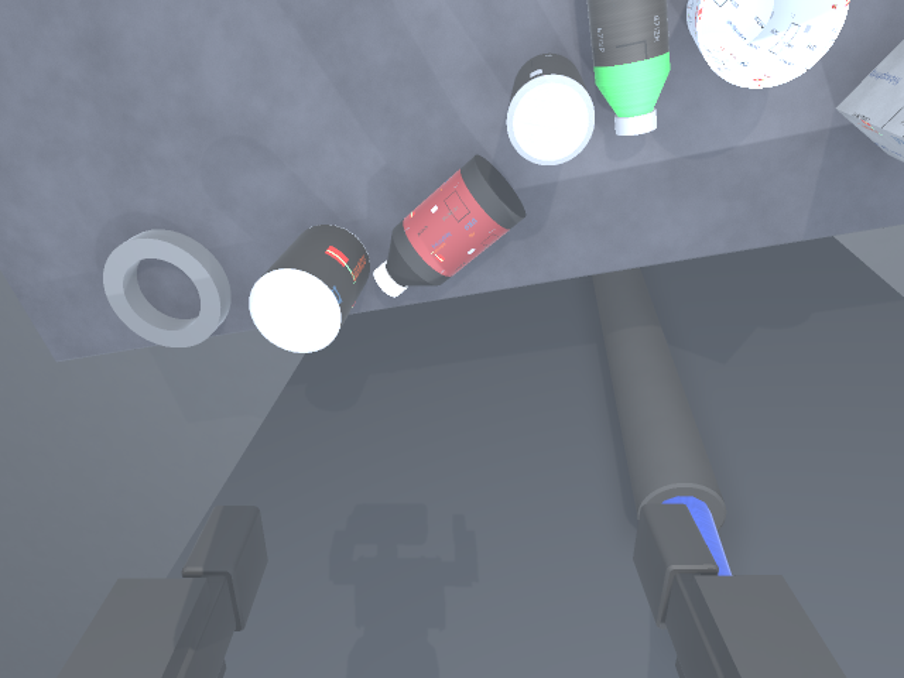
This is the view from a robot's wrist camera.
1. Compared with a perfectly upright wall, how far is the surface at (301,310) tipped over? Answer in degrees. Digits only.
90
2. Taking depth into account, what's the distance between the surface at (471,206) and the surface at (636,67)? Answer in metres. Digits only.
0.149
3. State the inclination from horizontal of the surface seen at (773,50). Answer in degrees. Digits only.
82
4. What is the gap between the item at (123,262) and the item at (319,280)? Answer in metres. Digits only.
0.071
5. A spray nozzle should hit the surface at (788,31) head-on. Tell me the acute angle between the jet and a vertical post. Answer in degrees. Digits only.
82
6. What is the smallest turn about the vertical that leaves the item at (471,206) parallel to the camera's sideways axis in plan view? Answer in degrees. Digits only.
43
